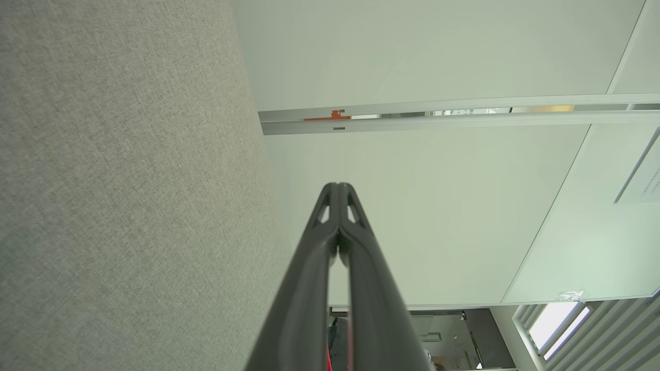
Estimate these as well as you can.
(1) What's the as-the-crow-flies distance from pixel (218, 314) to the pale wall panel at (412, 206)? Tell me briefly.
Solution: ~76.0cm
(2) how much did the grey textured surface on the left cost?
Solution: i can't tell what it cost just from a photo.
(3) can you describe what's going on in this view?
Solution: dark gripper fingers point up from the bottom of the frame, with a grey fabric-like surface on the left. big pale panels run across the right side, with a narrow gap between them. part of a room and a bright window with slats show at the lower right.
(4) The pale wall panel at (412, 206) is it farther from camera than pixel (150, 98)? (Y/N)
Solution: Y
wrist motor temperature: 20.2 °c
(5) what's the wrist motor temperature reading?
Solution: 20.2 °c
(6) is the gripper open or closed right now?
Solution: closed, the tips are together
